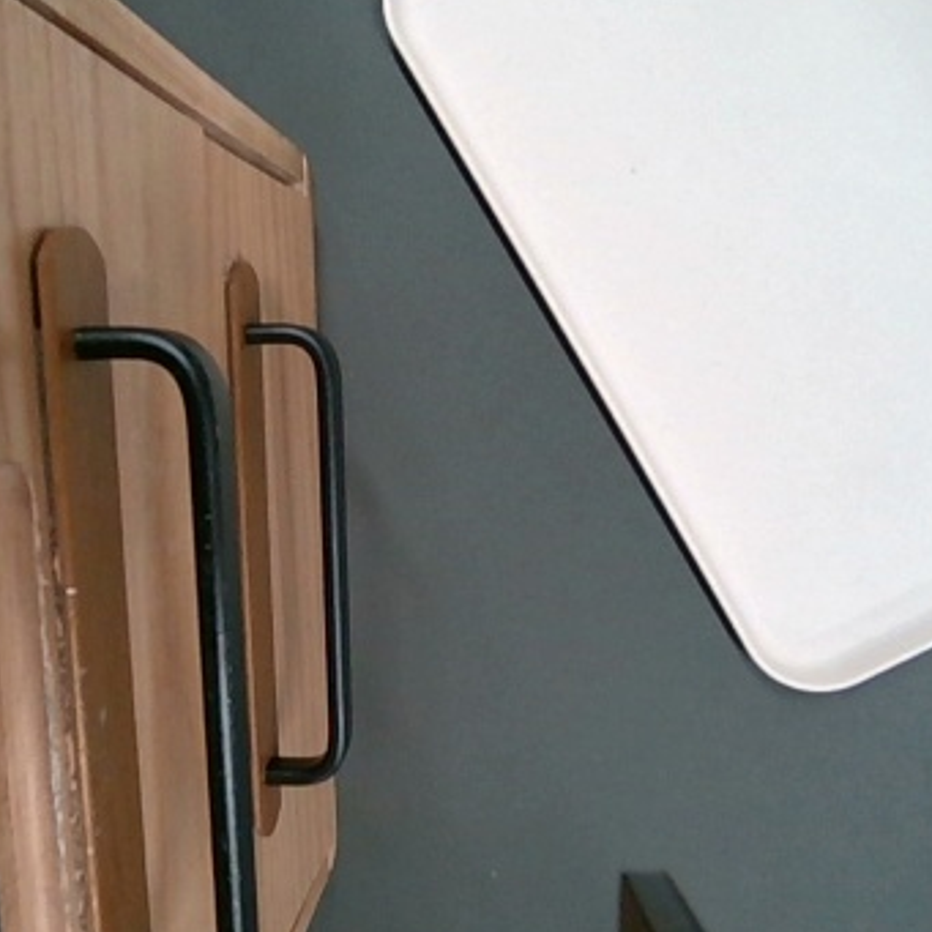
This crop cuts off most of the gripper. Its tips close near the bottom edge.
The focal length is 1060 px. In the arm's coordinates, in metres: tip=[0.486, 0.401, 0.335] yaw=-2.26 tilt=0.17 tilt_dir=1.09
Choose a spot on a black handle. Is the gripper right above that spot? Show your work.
Black handle: at (329, 381)
Where the gripper would land: (473, 521)
Error right in the picture ≈ -0.039 m
Error up in the picture ≈ 0.070 m
Picture right, in the arm's axes = (cos(yaw), sin(yaw)) = (cos(-2.26), sin(-2.26)) = (-0.636, -0.772)
Picture up, in the arm's axes = (-sin(yaw), cos(yaw)) = (0.772, -0.636)
Move = error right × picture right + error up × picture up = -0.039 × (-0.636, -0.772) + 0.070 × (0.772, -0.636) = (0.079, -0.014) m
Goal = tip + move = (0.486, 0.401) + (0.079, -0.014) = (0.565, 0.387) m
Distance to move = √(0.079² + (-0.014)²) = 0.080 m
Lined up (within 0.02 m)? 0.080 ≥ 0.02, so no
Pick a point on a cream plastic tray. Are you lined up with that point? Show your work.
Cream plastic tray: at (845, 159)
Where the gripper would land: (473, 521)
Error right in the picture ≈ 0.157 m
Error up in the picture ≈ 0.155 m
Picture right, in the arm's axes = (cos(yaw), sin(yaw)) = (cos(-2.26), sin(-2.26)) = (-0.636, -0.772)
Picture up, in the arm's axes = (-sin(yaw), cos(yaw)) = (0.772, -0.636)
Move = error right × picture right + error up × picture up = 0.157 × (-0.636, -0.772) + 0.155 × (0.772, -0.636) = (0.020, -0.220) m
Goal = tip + move = (0.486, 0.401) + (0.020, -0.220) = (0.506, 0.181) m
Distance to move = √(0.020² + (-0.220)²) = 0.221 m
Lined up (within 0.02 m)? 0.221 ≥ 0.02, so no
